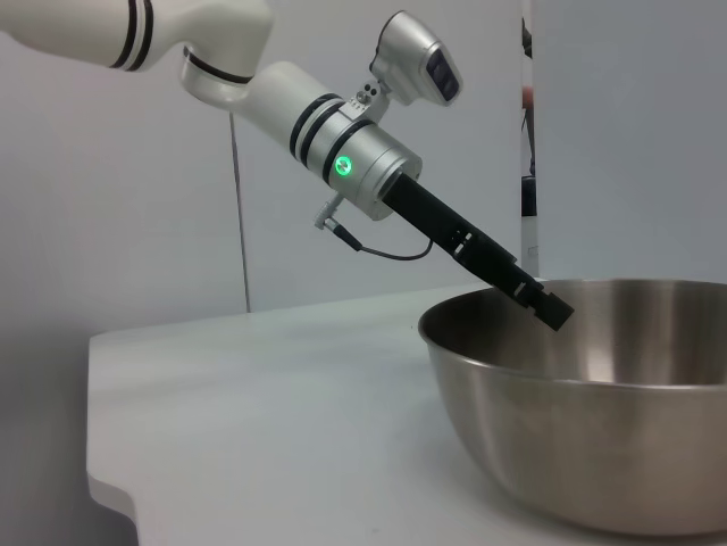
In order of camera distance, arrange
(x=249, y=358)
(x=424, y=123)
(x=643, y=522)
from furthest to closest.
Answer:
(x=424, y=123), (x=249, y=358), (x=643, y=522)

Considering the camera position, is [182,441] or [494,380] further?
[182,441]

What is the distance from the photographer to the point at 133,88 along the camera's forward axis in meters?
0.763

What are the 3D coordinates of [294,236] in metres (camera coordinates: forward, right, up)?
(0.863, -0.096, 0.049)

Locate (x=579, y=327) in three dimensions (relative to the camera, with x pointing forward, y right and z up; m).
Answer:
(0.470, 0.142, -0.036)

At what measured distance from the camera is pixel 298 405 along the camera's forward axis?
529 mm

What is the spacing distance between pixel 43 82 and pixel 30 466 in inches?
16.61

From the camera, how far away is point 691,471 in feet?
0.970

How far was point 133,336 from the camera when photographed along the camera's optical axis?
0.777 meters

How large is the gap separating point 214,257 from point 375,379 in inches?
13.12

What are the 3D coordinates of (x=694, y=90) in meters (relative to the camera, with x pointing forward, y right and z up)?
(0.696, 0.324, 0.184)

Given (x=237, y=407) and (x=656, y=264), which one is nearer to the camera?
(x=237, y=407)

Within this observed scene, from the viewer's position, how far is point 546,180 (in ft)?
3.124

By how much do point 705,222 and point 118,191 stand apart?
2.060ft

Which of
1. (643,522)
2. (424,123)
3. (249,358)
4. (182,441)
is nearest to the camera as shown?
(643,522)

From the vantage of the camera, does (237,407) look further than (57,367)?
No

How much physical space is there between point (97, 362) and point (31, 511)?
244 mm

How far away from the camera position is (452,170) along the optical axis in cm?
93.8

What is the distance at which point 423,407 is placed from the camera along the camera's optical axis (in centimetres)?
51.3

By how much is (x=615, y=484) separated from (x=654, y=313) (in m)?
0.171

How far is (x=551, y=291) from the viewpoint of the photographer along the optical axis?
0.481 meters

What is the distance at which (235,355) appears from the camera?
677 millimetres

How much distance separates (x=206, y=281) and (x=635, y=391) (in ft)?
2.058
